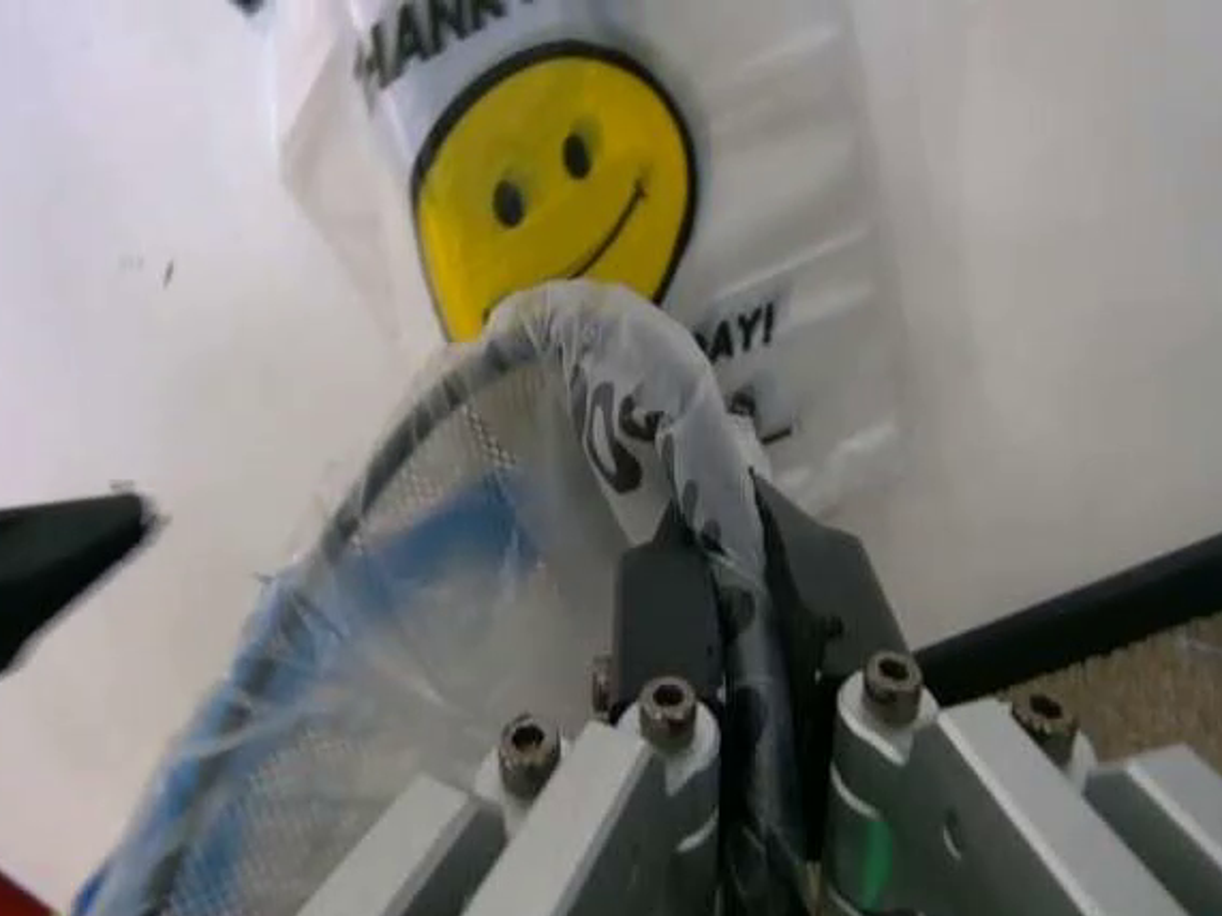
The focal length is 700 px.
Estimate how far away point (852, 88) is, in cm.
31.0
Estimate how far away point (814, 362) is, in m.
0.379
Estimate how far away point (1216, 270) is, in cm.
37.2
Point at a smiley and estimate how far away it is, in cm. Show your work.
Location: (555, 172)
Edge pixels: (413, 211), (692, 154)
Span in pixels = √((692 - 413)² + (211 - 154)²) = 285 px
Physical span ≈ 13.5 cm
Distance from the camera = focal length · physical span / span in pixels = 700 · 13.5 / 285 = 33.2 cm
